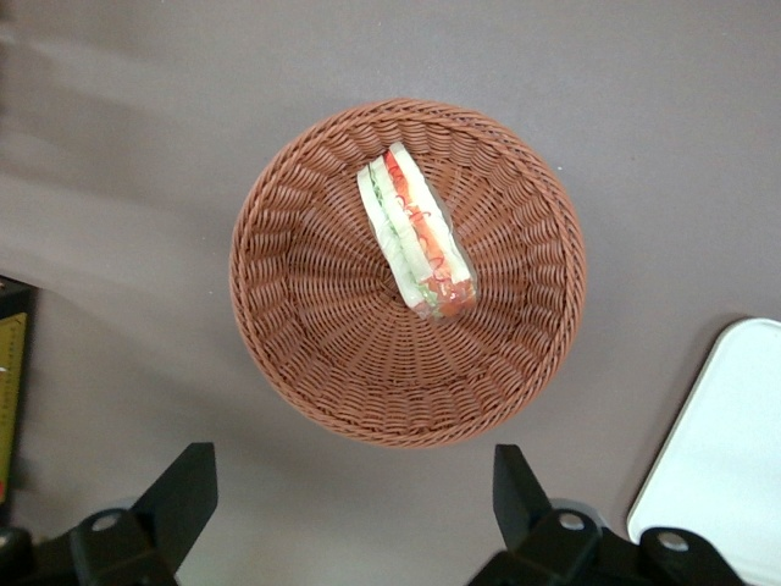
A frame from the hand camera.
[request] Is the gripper going to be short of the round reddish-brown wicker basket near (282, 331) even after moving 6.8 inches in the direction it points?
[reply] Yep
[request] Is the gripper going to be short of the sandwich even after moving 9.5 inches in the direction it points?
[reply] Nope
[request] Report the horizontal and vertical correction that brings the gripper in line with the sandwich. Use inches. Reply in plain English.
[reply] 1.1 inches to the right and 2.6 inches up to line up with the sandwich.
[request] For the next grasp on the round reddish-brown wicker basket, shift left or shift right? Reply in plain English.
[reply] Easy: left.
